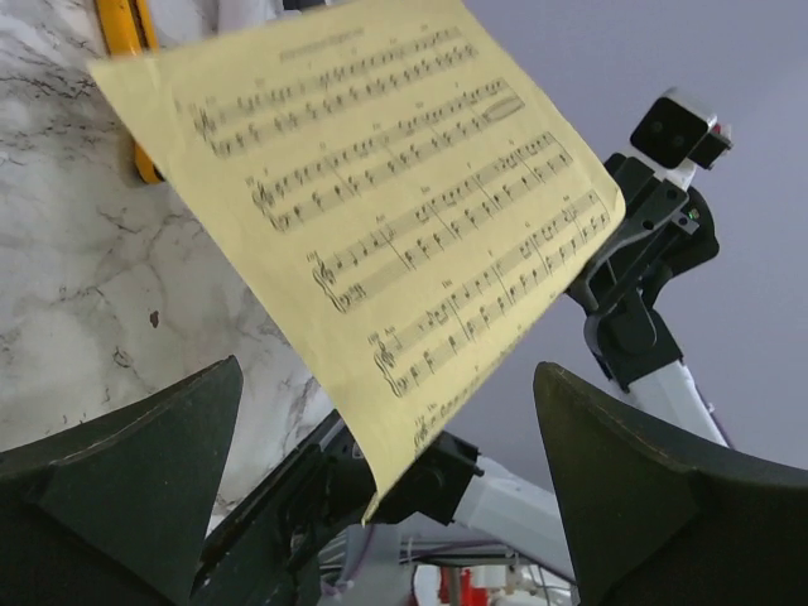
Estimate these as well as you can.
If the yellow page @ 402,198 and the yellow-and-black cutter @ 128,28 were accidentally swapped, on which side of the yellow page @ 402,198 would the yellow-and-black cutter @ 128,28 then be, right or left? Right
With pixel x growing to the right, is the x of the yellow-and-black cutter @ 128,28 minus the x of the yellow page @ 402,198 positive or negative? Negative
